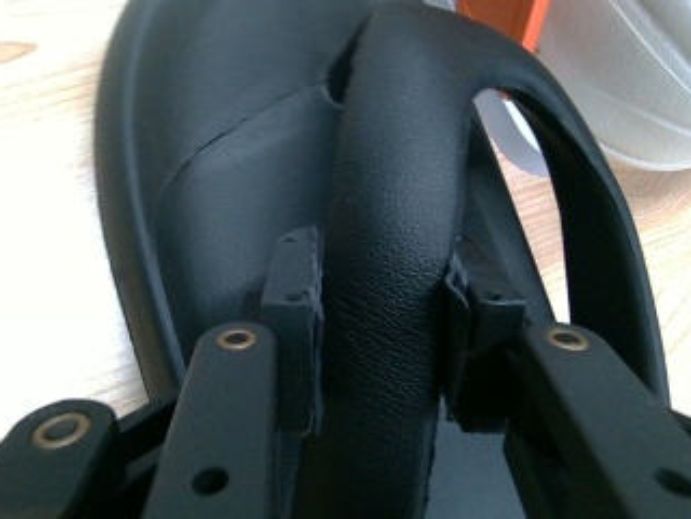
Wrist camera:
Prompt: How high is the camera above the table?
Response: 13.0 centimeters

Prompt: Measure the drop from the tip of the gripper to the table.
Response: 3.0 centimeters

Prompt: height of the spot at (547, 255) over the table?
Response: 0.0 centimeters

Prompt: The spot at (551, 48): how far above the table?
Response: 2.4 centimeters

